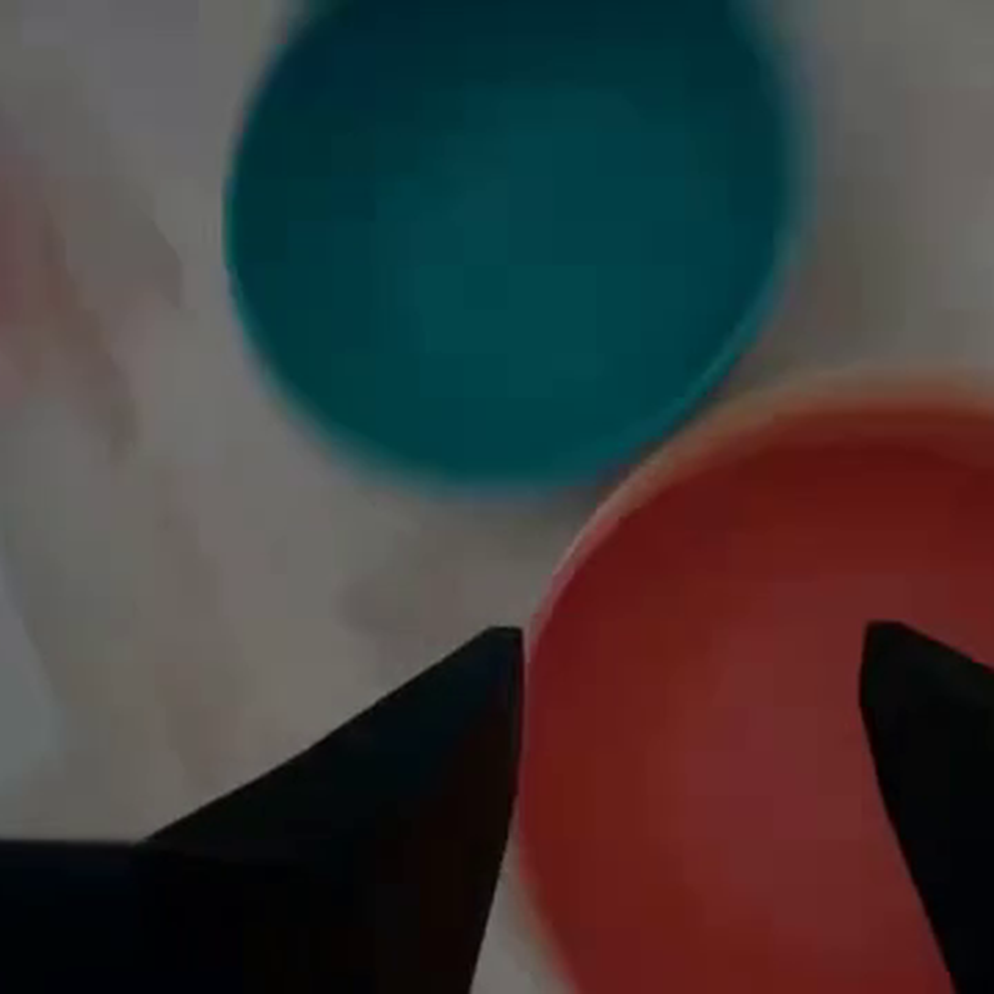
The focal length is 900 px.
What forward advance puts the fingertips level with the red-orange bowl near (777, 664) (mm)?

112 mm

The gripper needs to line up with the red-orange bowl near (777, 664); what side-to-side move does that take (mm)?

36 mm right

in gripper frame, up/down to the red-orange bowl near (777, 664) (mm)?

68 mm down

